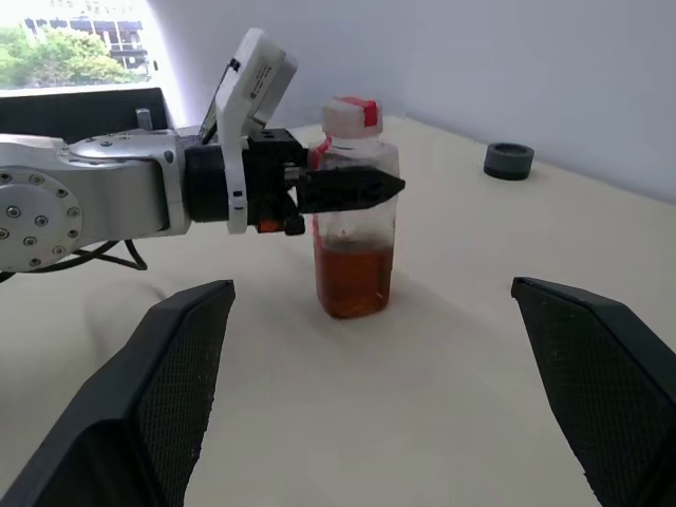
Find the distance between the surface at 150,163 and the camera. 240 millimeters
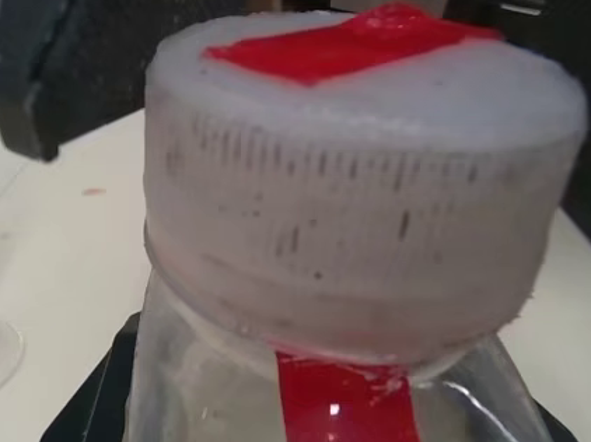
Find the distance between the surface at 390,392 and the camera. 58 millimeters
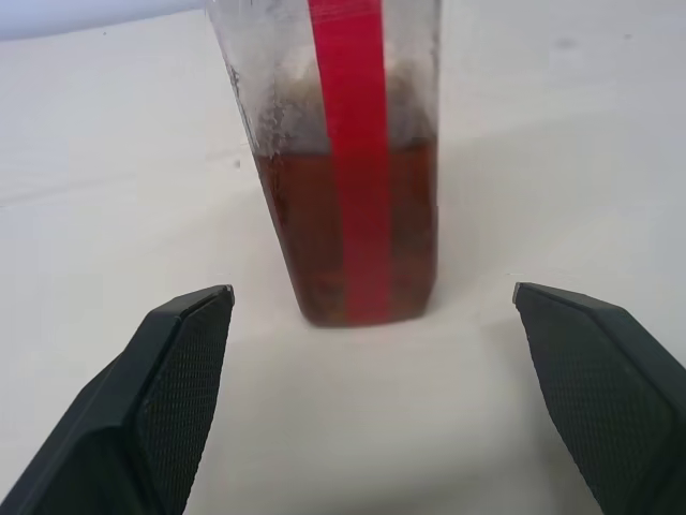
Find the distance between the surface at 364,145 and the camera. 90 millimeters
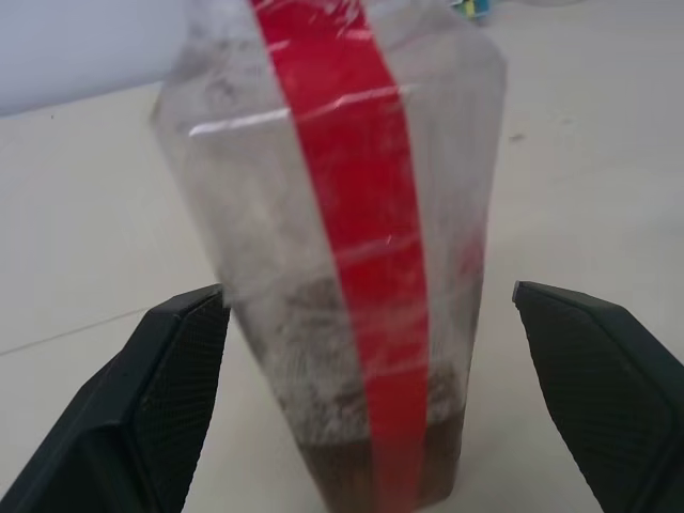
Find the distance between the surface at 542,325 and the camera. 88 millimeters
